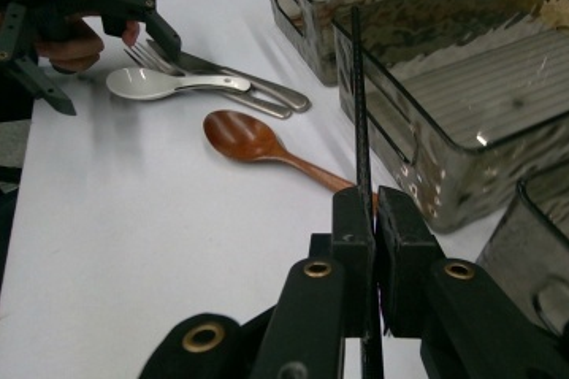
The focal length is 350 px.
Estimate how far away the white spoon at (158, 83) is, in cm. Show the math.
True size ≈ 13.5 cm
Edges: (106, 83), (249, 83)
Apparent size = 249 - 106 = 143 px
Distance from the camera = focal length × true size / apparent size = 350 × 13.5 / 143 = 33.0 cm
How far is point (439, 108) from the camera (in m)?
0.285
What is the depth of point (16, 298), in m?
0.214
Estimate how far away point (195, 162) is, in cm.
27.3
